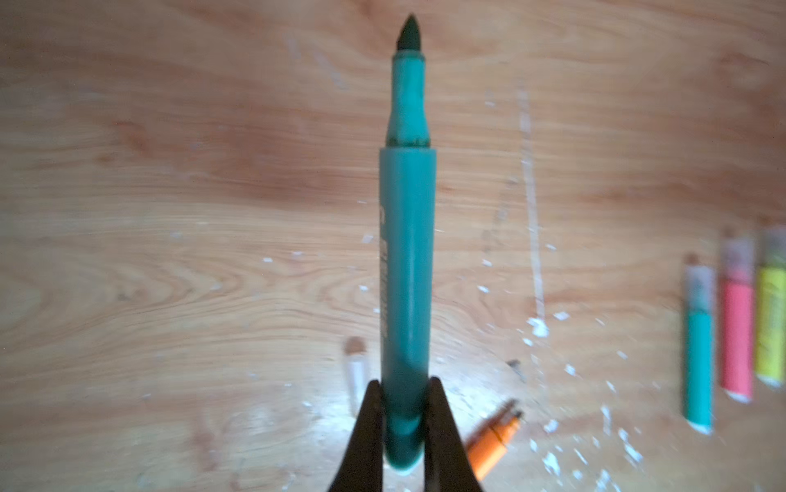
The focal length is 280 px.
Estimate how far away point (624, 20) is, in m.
0.217
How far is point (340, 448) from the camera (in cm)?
19.2
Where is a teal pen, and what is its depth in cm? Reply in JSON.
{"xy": [700, 275], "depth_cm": 23.7}
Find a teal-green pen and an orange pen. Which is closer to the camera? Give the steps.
Teal-green pen: pixel (407, 159), depth ≈ 6.5 cm
Orange pen: pixel (487, 452), depth ≈ 20.1 cm
Comparison: 6.5 < 20.1
Closer: teal-green pen
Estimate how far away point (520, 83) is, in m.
0.203
